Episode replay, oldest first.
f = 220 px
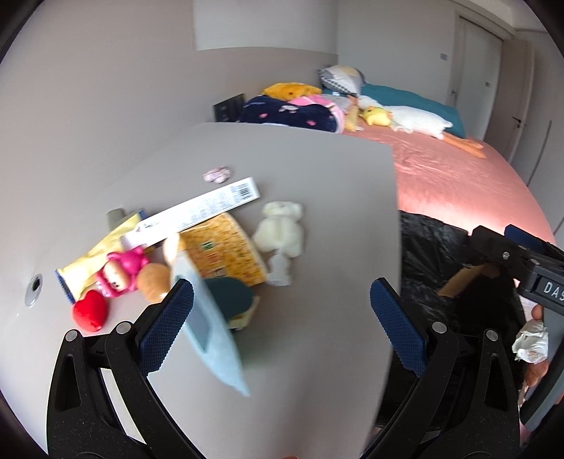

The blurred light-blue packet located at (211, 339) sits 108 mm from the camera.
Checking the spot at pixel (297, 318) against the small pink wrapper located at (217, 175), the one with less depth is the spot at pixel (297, 318).
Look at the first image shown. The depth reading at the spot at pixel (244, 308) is 143 mm.
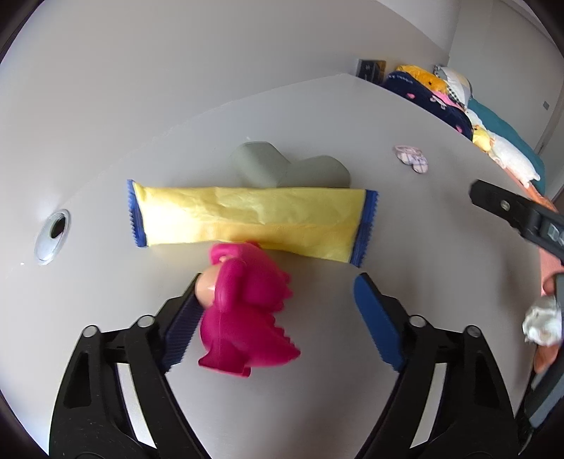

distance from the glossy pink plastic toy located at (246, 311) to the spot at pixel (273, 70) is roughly 318 mm
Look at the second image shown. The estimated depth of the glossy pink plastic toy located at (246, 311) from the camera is 78 mm.
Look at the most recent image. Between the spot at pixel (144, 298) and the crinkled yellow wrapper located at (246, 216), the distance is 82 mm.
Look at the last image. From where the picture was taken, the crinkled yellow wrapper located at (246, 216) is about 107 mm away.
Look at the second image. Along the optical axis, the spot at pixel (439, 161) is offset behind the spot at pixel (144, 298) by 105 mm.
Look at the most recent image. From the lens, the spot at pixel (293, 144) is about 197 mm away.
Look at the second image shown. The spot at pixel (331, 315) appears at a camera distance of 111 mm.
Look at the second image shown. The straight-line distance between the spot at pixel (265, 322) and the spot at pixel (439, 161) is 267 mm.
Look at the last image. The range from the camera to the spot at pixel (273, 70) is 261 mm.
